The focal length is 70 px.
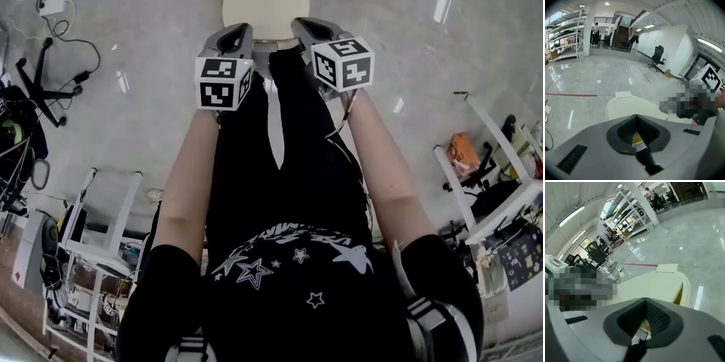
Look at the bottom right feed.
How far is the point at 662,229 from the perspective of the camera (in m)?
1.575

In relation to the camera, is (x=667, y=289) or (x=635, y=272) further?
(x=635, y=272)

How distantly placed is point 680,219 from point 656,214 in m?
1.507

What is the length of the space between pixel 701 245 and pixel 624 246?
10.082 ft

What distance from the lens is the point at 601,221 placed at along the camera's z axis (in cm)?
529.2

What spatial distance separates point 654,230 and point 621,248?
6.760 ft

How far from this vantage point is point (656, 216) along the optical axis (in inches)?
81.33

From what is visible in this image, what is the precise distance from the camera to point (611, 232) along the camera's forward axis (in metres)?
5.921

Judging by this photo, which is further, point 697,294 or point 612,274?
point 612,274

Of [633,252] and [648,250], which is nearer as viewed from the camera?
[648,250]

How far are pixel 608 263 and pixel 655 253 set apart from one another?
8.958 feet

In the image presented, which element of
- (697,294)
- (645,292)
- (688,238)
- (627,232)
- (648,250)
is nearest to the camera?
(645,292)

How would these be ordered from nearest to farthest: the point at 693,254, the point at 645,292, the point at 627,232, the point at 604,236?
the point at 645,292 → the point at 693,254 → the point at 627,232 → the point at 604,236

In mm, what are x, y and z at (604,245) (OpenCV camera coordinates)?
(-2210, -1835, 4429)

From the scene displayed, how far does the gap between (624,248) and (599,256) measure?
1.342 m

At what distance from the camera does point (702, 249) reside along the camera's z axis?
501 mm

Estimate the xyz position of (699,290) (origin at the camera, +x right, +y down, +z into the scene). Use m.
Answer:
(0.515, 0.165, 0.384)

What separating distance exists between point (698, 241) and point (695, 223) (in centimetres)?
70.3

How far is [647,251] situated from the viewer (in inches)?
51.82

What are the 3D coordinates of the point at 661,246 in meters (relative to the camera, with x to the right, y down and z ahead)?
(0.477, -0.477, 1.097)

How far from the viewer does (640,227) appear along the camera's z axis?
9.054 feet

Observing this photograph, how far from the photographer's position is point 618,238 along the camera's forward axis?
244.49 inches

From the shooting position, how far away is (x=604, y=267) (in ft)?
9.601
